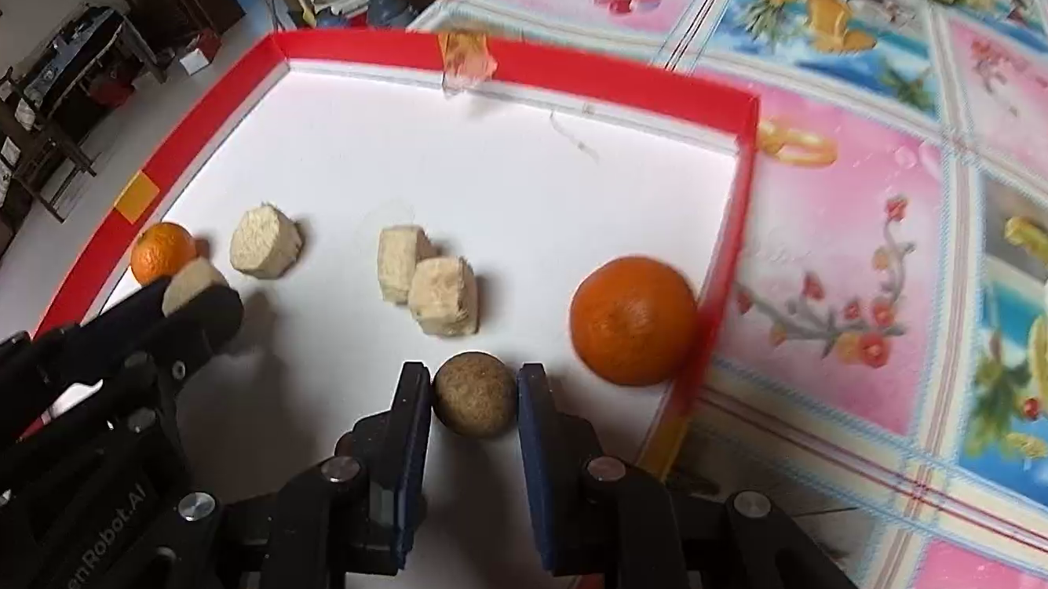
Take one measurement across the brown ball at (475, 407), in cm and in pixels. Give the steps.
Real span ≈ 2.2 cm
Edge pixels: (475, 351), (475, 438)
Span in pixels = 438 − 351 = 87 px
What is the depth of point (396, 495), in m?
0.072
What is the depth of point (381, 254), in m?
0.141
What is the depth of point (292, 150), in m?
0.215
